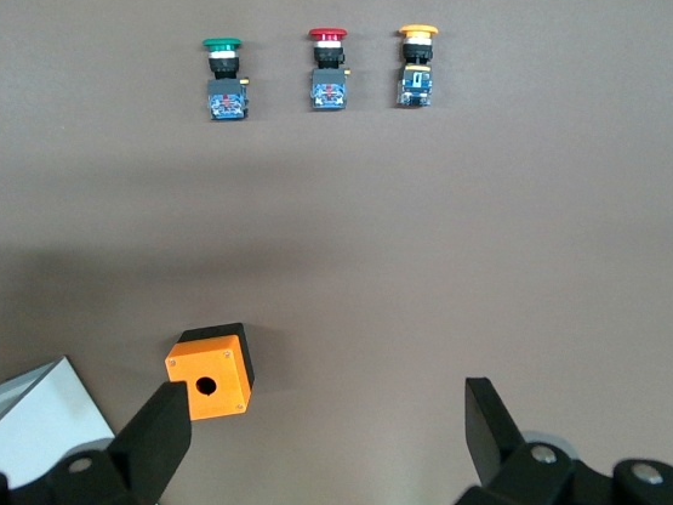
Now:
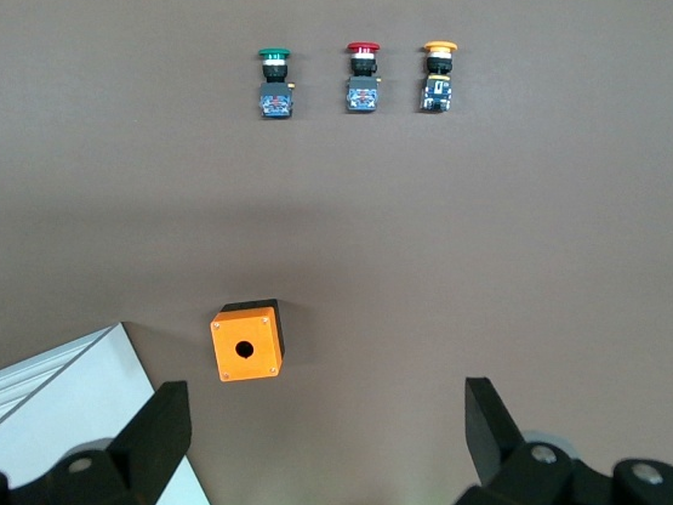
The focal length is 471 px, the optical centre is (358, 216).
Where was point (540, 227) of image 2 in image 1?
[534, 233]
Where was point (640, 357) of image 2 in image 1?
[641, 366]
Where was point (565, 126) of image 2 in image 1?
[562, 119]
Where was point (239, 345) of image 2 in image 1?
[200, 381]
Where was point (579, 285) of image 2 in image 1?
[576, 294]
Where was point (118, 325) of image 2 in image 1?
[62, 360]
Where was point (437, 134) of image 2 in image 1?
[416, 132]
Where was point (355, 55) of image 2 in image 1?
[319, 43]
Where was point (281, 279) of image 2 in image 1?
[246, 301]
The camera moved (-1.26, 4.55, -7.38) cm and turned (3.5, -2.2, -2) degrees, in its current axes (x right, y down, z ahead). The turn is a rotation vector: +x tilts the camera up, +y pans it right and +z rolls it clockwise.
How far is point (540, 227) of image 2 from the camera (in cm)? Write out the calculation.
Match in image 1: (534, 233)
Lens distortion: small
With the camera's turn undone = (534, 233) rotated by (-3.5, 2.2, 2) degrees = (555, 269)
Disparity in y = 269 - 227 = 42 px
Pixels from centre = 269 - 216 = 53 px
Depth = (focal length × move down - pixels from centre × move ahead) / disparity = (471 × 4.55 - 53 × (-7.38)) / 42 = (2143.05 - (-391.14)) / 42 = 2534.19 / 42 = 60.3 cm
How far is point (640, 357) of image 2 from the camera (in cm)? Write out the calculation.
Match in image 1: (641, 366)
Lens distortion: small
With the camera's turn undone = (641, 366) rotated by (-3.5, 2.2, 2) degrees = (667, 413)
Disparity in y = 413 - 357 = 56 px
Pixels from centre = 413 - 216 = 197 px
Depth = (focal length × move down - pixels from centre × move ahead) / disparity = (471 × 4.55 - 197 × (-7.38)) / 56 = (2143.05 - (-1453.86)) / 56 = 3596.91 / 56 = 64.2 cm
